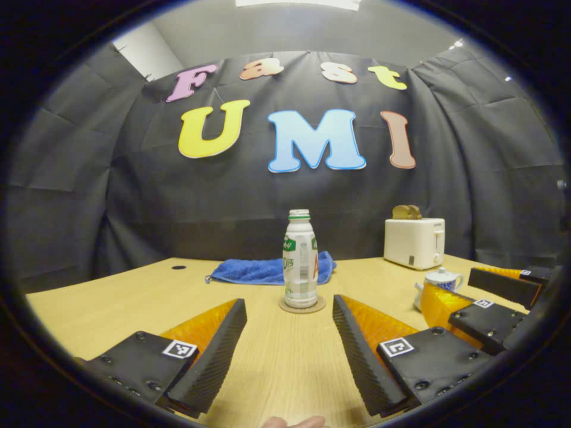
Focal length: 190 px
shallower of the wooden table at [286, 357] and the blue cloth at [270, 270] = wooden table
nearer to lens (the round coaster at [303, 310] / the white toaster at [415, 242]) = round coaster
less depth (pixel [136, 290] vs pixel [344, 197]) = pixel [136, 290]
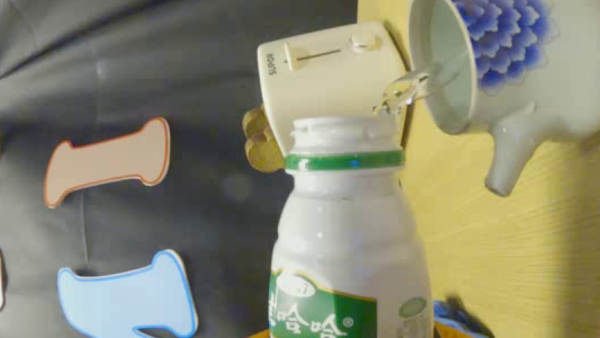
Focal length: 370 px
shallower of pixel [280, 36] and the teapot at [525, 51] = teapot at [525, 51]
nearer to lens (pixel [248, 107] / pixel [539, 14]) = pixel [539, 14]
less depth (pixel [573, 301] vs pixel [267, 162]) = pixel [573, 301]
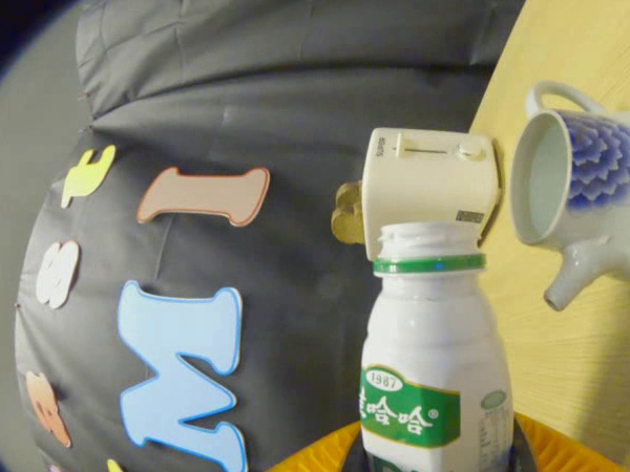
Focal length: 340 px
shallower of pixel [431, 112] and the toaster at [420, 172] = toaster at [420, 172]
nearer to lens (pixel [456, 58] / pixel [289, 346]) = pixel [289, 346]
less depth (pixel [571, 83] vs pixel [261, 431]) = pixel [571, 83]
